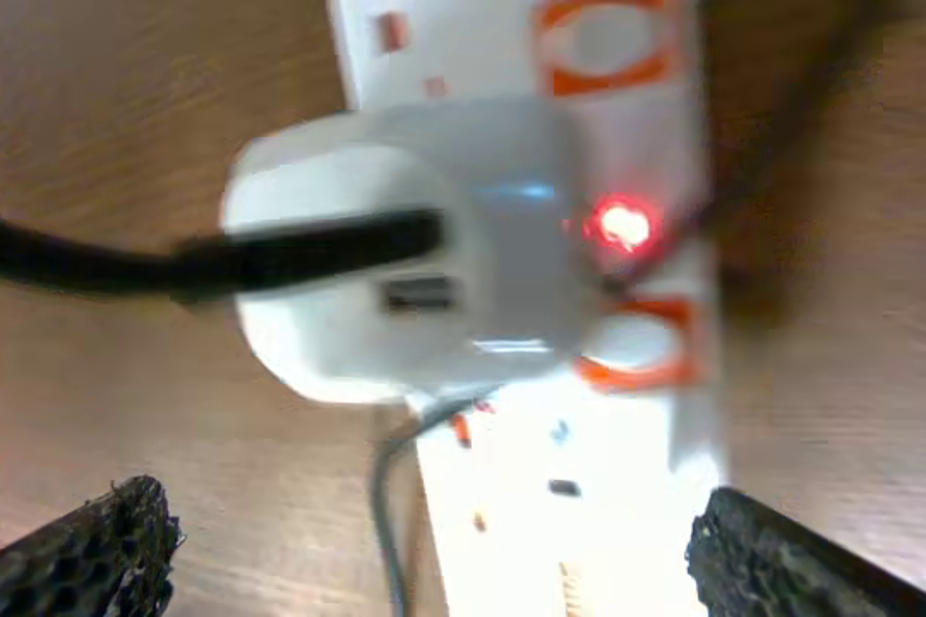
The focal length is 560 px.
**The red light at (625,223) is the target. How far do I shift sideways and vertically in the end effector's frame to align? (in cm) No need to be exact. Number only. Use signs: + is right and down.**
(3, -4)

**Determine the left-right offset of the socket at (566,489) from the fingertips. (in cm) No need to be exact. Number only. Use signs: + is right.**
3

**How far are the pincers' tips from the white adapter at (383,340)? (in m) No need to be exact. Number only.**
0.03

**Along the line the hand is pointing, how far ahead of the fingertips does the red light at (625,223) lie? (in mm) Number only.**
25

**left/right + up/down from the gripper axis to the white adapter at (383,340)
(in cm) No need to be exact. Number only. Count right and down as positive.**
(-1, -3)

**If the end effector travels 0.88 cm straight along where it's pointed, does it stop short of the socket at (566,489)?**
yes

